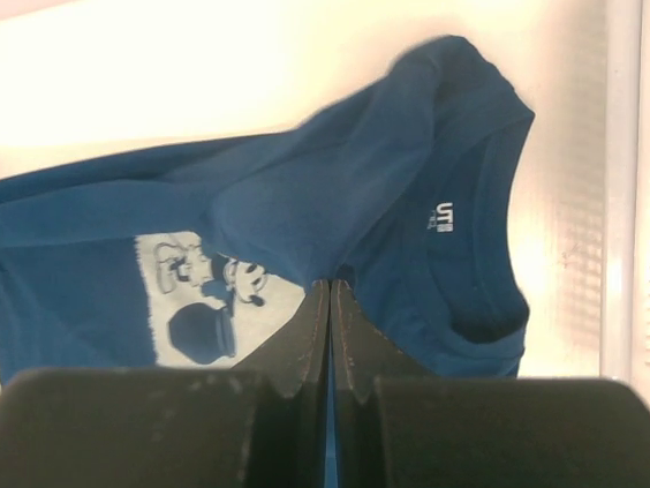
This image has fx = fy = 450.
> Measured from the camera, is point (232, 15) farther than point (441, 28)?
yes
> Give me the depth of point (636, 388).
Roughly 0.305 meters.
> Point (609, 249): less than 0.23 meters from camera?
no
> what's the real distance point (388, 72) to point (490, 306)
The distance is about 0.188 meters.
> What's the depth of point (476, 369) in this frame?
Depth: 0.338 meters.
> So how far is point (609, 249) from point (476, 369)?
The distance is about 0.126 meters.
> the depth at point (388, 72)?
It's roughly 0.327 meters from the lens.
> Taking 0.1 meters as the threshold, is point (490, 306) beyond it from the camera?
yes
